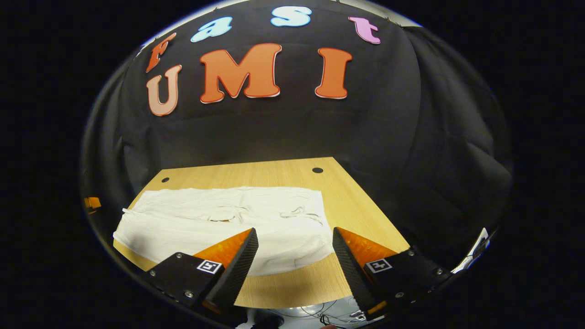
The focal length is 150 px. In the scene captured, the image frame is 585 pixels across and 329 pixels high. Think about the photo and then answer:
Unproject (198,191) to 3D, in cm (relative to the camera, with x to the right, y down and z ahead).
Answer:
(-36.6, 10.4, 47.5)

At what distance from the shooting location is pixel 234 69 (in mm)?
404

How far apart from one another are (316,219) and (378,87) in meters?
0.731

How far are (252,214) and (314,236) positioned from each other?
19.2cm

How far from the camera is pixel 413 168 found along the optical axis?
2.077ft

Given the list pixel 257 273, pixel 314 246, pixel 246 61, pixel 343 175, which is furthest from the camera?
pixel 343 175

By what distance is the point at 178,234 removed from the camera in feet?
0.869

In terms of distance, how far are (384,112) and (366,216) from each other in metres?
0.601

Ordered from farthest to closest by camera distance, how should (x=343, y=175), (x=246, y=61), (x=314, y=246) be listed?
(x=343, y=175), (x=246, y=61), (x=314, y=246)

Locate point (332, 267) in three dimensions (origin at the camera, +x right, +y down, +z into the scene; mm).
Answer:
(90, 258, 254)

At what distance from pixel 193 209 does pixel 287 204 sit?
317 mm

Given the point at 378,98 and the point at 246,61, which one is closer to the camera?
the point at 246,61

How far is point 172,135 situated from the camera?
518 millimetres

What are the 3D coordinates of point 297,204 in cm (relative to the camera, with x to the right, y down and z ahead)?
(1.3, 13.4, 45.4)

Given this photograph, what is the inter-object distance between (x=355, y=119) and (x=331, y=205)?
19.58 inches

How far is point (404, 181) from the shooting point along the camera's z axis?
0.701 m

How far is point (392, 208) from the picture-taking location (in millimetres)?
783

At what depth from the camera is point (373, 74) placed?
48.9cm

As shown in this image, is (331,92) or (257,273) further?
(331,92)

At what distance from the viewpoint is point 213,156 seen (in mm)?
643

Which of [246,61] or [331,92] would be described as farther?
[331,92]

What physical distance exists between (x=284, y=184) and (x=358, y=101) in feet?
1.826

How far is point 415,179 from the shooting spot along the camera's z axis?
632mm
